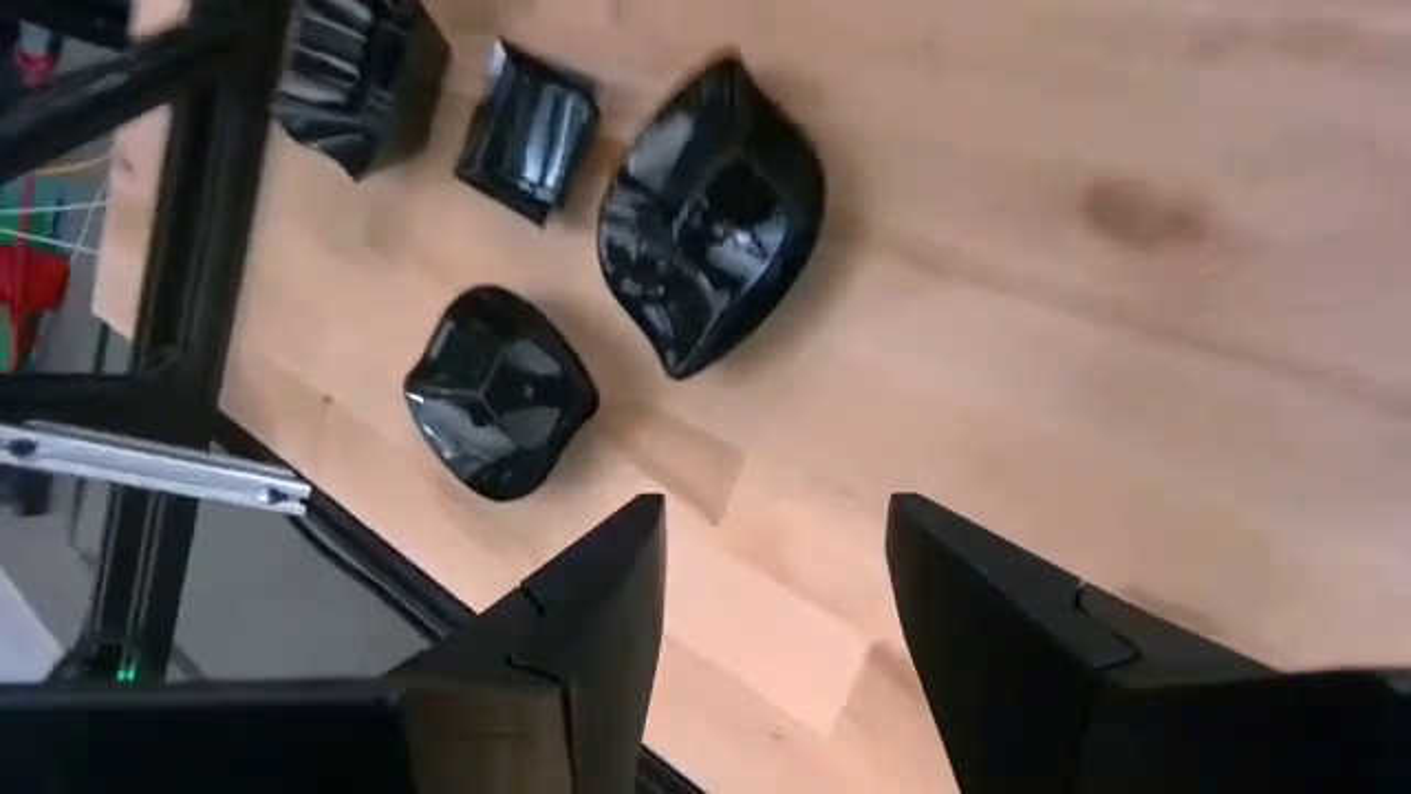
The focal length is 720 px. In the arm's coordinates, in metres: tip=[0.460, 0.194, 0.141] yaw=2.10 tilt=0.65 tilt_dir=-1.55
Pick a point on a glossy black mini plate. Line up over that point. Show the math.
Glossy black mini plate: at (501, 393)
Where the gripper would land: (995, 433)
Gap right in the picture ~ -0.187 m
Gap up in the picture ~ 0.007 m
Picture right, in the arm's axes = (cos(yaw), sin(yaw)) = (cos(2.10), sin(2.10)) = (-0.505, 0.863)
Picture up, in the arm's axes = (-sin(yaw), cos(yaw)) = (-0.863, -0.505)
Move = gap right * picture right + gap up * picture up = -0.187 * (-0.505, 0.863) + 0.007 * (-0.863, -0.505) = (0.088, -0.165) m
Goal = tip + move = (0.460, 0.194) + (0.088, -0.165) = (0.548, 0.029) m
Distance to move = sqrt(0.088**2 + (-0.165)**2) = 0.187 m
Lined up to begin with (within 0.02 m)? 0.187 >= 0.02, so no
